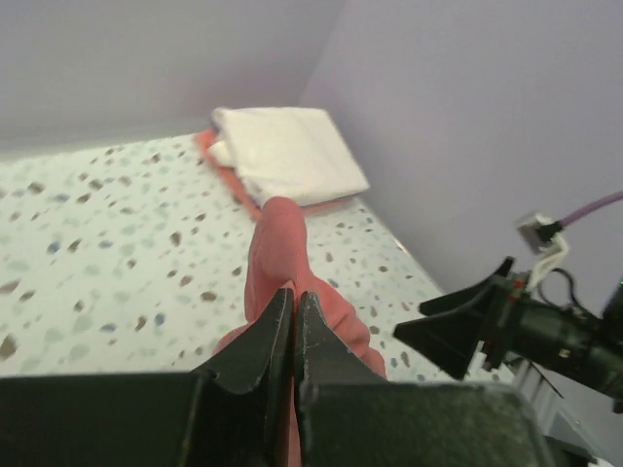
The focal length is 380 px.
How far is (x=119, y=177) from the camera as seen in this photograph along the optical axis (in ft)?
1.862

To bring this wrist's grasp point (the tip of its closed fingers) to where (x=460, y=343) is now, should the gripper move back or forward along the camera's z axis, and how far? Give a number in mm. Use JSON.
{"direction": "forward", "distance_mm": 197}

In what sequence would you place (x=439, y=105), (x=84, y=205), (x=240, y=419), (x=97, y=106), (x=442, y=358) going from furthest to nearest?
(x=439, y=105), (x=97, y=106), (x=84, y=205), (x=442, y=358), (x=240, y=419)

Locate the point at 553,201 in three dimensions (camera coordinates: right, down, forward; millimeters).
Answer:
(384, -57, 613)

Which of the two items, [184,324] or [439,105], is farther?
[439,105]

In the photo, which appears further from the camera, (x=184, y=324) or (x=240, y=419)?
(x=184, y=324)

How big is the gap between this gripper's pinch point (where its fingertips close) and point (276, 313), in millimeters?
35

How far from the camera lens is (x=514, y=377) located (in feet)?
2.257

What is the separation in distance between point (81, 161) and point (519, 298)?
1.945 ft

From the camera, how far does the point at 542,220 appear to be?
329mm

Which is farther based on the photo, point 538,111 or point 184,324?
point 538,111

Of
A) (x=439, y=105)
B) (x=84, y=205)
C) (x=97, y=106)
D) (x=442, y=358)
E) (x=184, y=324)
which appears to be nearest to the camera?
(x=442, y=358)

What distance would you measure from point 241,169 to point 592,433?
77.6 cm

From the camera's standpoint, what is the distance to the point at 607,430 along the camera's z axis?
2.177 feet

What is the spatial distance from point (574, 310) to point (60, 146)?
674mm

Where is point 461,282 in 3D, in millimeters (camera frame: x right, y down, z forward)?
(293, 94, 769)

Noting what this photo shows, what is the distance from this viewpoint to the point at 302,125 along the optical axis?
0.731m

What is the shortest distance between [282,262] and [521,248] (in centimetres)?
62.6

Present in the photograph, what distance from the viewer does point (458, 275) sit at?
76.8 cm

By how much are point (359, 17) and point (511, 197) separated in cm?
45.4

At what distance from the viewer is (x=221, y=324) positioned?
1.650 ft

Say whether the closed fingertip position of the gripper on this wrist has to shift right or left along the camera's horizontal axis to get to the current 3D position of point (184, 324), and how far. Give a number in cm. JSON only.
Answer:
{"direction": "left", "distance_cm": 16.1}

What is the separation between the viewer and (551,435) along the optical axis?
2.094ft

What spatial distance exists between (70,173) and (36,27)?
0.184 m

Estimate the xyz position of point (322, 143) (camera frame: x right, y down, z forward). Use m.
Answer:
(0.009, -0.181, 0.740)

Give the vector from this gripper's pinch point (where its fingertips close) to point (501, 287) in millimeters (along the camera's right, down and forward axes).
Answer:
(162, 18, 168)

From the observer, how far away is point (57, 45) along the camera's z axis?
0.463 metres
